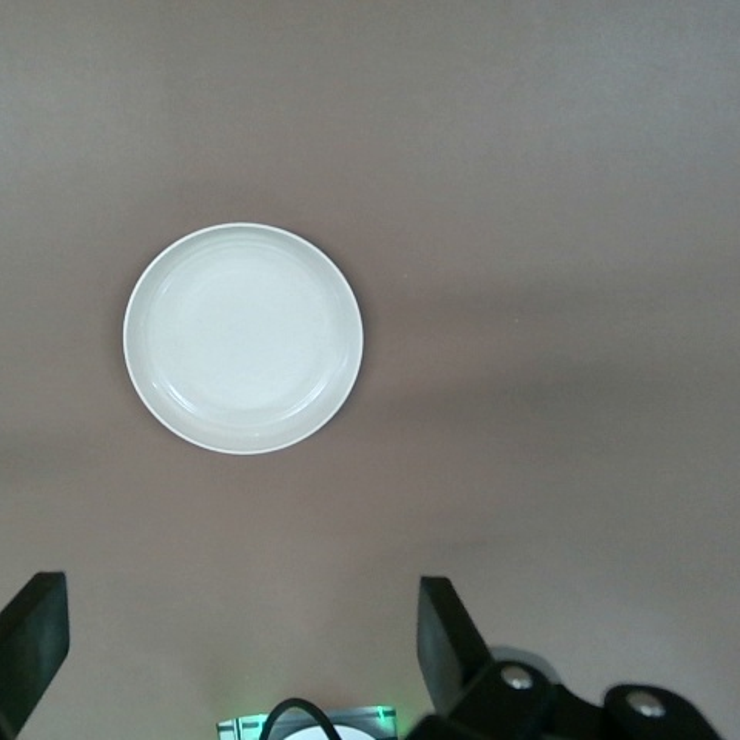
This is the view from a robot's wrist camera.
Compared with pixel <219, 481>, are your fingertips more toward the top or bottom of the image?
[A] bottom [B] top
A
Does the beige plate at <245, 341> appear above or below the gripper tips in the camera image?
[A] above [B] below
A
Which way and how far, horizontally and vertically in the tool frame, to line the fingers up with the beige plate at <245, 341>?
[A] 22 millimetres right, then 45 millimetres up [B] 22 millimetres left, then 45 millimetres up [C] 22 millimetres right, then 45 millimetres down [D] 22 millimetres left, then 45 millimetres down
B
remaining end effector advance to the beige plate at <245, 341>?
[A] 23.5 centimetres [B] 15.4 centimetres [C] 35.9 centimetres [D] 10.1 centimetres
C
